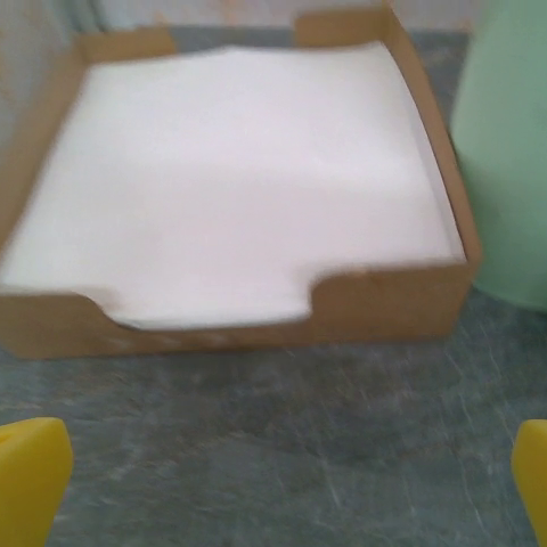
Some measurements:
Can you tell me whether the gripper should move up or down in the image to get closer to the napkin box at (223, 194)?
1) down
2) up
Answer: 2
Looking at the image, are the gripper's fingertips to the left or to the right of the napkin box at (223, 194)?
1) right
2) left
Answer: 1
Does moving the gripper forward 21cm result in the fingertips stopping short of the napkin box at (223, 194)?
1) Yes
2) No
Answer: 2
